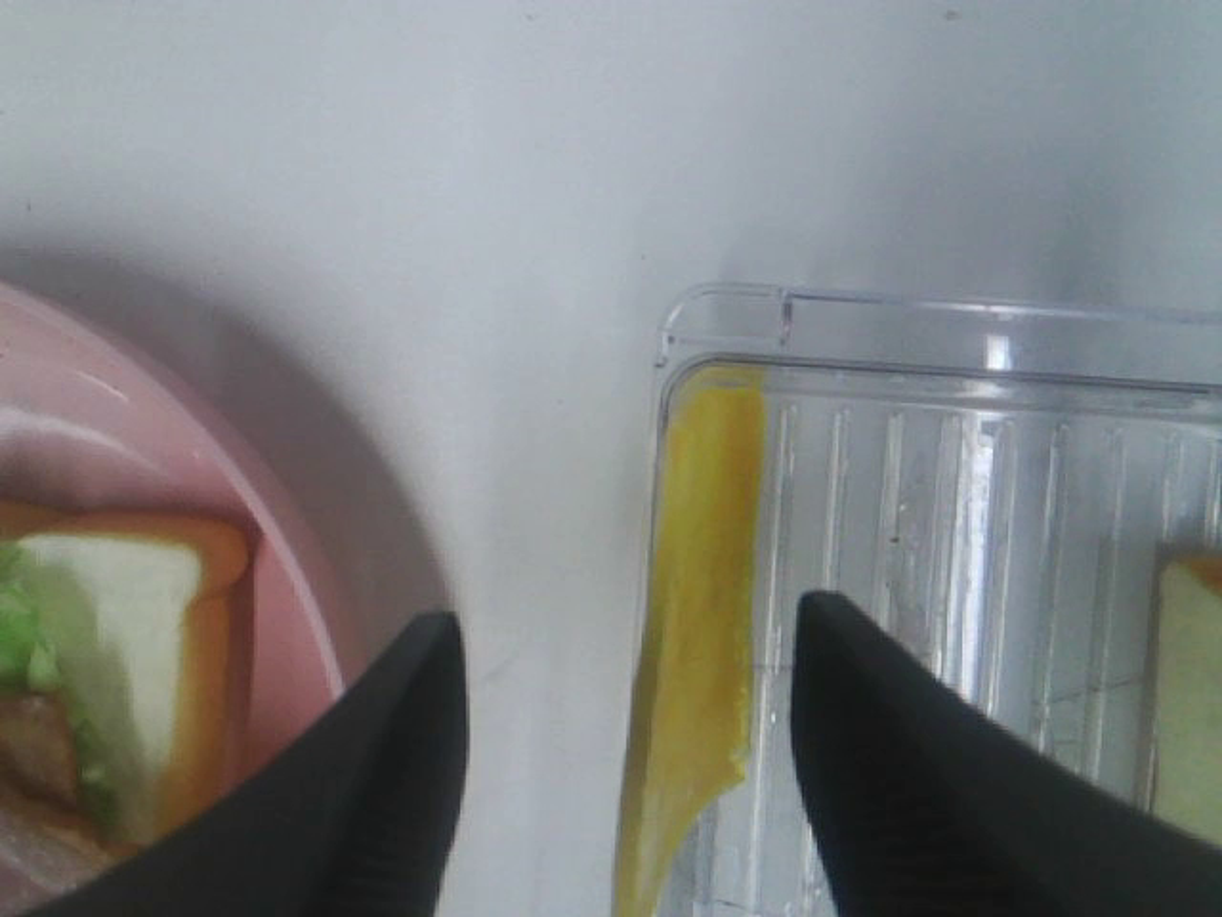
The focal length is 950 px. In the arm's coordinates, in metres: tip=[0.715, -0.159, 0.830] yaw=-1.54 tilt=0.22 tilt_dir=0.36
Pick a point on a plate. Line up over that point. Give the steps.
Plate: pixel (104, 430)
Where the gripper would land: (653, 543)
Gap right in the picture ~ -0.112 m
Gap up in the picture ~ 0.023 m
Picture right, in the arm's axes = (cos(yaw), sin(yaw)) = (cos(-1.54), sin(-1.54)) = (0.031, -1.000)
Picture up, in the arm's axes = (-sin(yaw), cos(yaw)) = (1.000, 0.031)
Move = gap right * picture right + gap up * picture up = -0.112 * (0.031, -1.000) + 0.023 * (1.000, 0.031) = (0.020, 0.113) m
Goal = tip + move = (0.715, -0.159) + (0.020, 0.113) = (0.735, -0.046) m
Length of the move = sqrt(0.020**2 + 0.113**2) = 0.115 m
Already lined up (within 0.02 m)? 0.115 >= 0.02, so no
